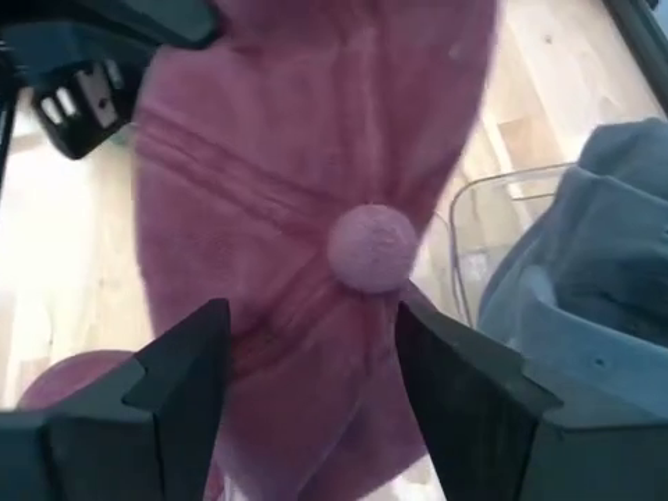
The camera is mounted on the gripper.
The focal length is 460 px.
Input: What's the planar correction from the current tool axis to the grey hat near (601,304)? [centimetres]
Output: Right 15.5 centimetres, down 4.9 centimetres
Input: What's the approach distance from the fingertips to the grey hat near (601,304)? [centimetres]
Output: 10.9 centimetres
